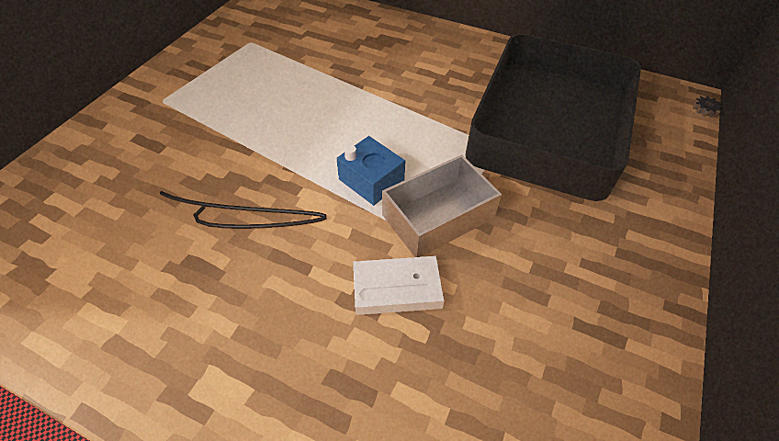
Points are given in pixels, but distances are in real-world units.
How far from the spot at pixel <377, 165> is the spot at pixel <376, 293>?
around 20.9 centimetres
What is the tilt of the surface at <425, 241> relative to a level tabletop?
around 90°
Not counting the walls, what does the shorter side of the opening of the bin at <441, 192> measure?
around 8.7 centimetres
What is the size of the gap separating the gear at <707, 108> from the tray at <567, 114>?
around 12.2 centimetres
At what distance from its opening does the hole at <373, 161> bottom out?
around 0.5 centimetres
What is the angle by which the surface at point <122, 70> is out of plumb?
around 0°
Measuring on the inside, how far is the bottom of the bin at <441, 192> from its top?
around 5.2 centimetres
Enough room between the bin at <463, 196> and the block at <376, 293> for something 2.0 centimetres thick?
no
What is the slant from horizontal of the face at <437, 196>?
around 1°
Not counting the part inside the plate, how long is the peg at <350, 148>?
around 1.7 centimetres
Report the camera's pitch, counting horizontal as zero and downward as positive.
around 52°
